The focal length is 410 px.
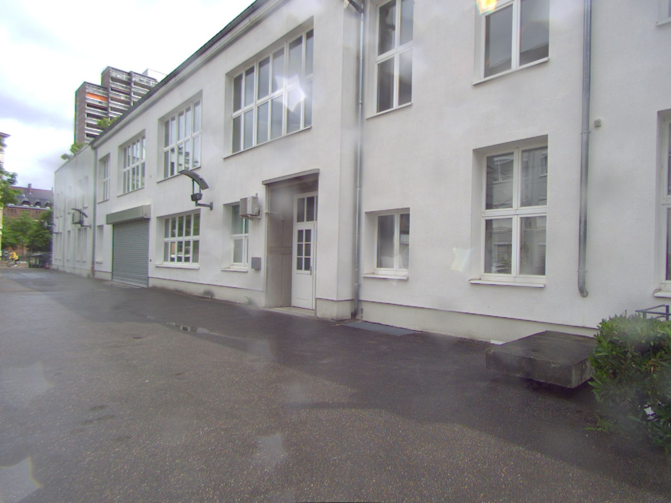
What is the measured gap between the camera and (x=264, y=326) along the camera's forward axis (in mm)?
12097

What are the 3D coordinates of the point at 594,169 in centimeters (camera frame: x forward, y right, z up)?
(614, 390, 117)

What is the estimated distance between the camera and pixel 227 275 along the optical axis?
44.4 ft

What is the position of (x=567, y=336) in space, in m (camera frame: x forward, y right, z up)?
(6.16, 3.50, -1.24)

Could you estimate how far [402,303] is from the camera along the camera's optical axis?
8864mm

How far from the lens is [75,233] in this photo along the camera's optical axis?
3114cm

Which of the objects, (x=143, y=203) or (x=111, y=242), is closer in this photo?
(x=143, y=203)

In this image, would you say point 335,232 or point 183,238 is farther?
point 183,238

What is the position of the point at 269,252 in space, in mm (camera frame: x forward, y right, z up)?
(11970, -1901, -22)

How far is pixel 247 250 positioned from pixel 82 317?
178 inches

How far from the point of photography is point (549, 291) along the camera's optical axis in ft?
21.6

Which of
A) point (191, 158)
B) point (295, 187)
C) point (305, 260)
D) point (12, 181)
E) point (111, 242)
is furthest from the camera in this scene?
point (12, 181)

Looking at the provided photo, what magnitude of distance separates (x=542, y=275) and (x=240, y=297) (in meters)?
8.99

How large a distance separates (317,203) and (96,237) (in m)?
23.0

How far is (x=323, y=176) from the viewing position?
1001cm

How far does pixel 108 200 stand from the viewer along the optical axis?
24.6 meters

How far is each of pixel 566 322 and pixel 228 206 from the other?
10948mm

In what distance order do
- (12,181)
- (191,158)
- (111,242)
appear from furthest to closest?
(12,181), (111,242), (191,158)

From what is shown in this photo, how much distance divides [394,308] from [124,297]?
31.7ft

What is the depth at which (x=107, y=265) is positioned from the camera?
2450 centimetres

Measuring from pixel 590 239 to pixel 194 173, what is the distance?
43.3ft

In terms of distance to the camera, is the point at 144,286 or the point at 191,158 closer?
the point at 191,158

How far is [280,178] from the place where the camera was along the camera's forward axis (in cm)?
1129
